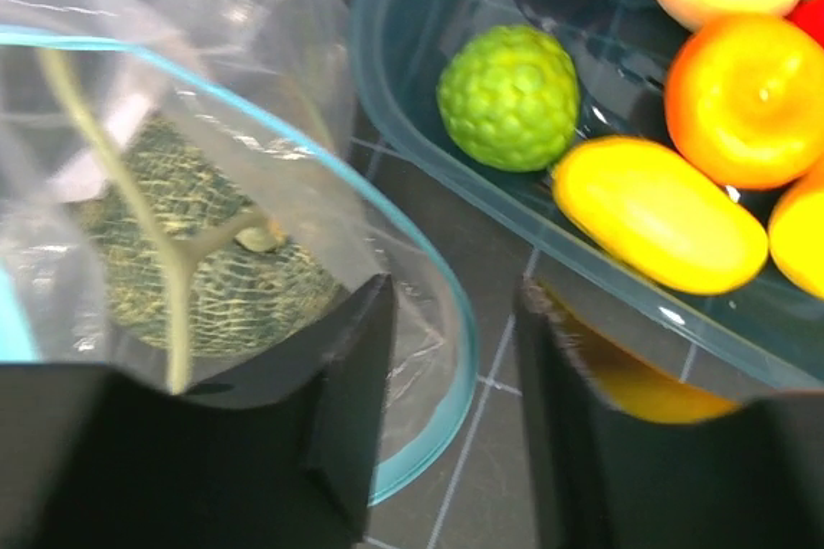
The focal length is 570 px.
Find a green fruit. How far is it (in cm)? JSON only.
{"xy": [509, 86], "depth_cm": 26.8}
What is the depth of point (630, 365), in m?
0.09
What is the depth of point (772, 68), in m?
0.26
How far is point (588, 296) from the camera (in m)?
0.33
